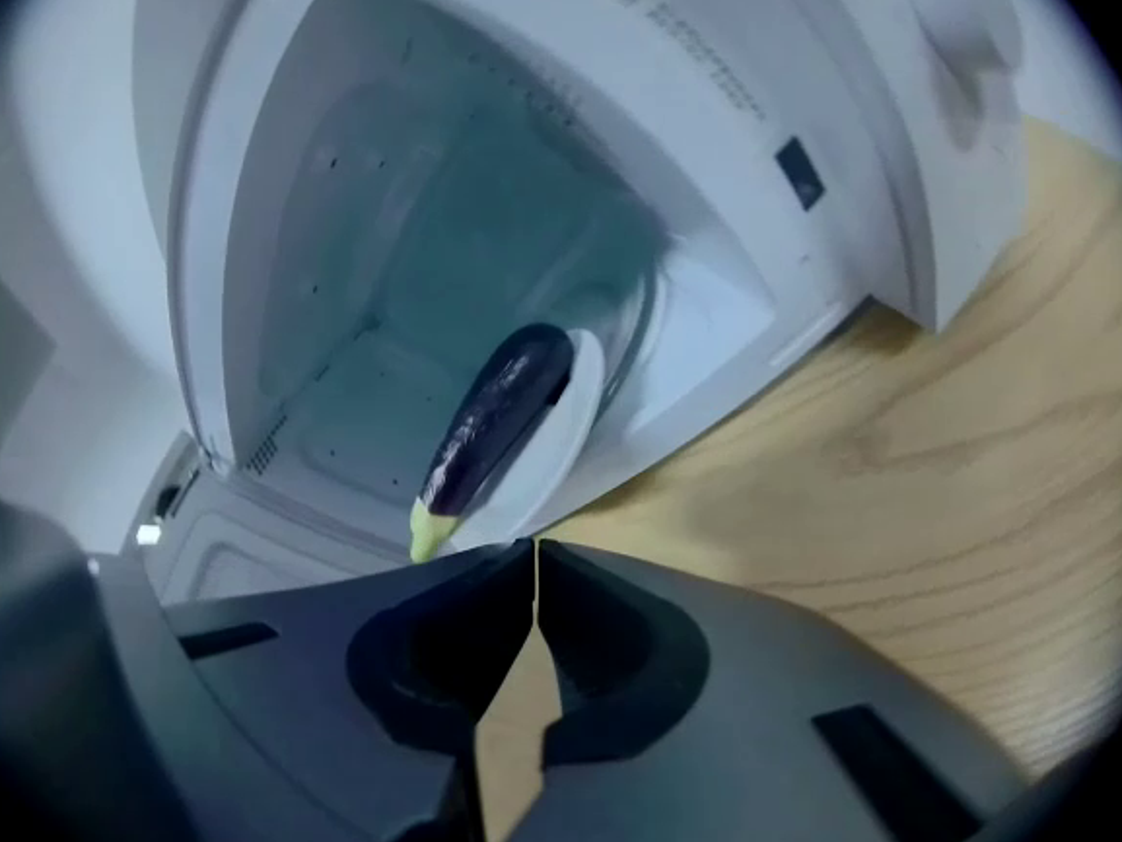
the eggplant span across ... 3.5 centimetres
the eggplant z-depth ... 15.5 centimetres
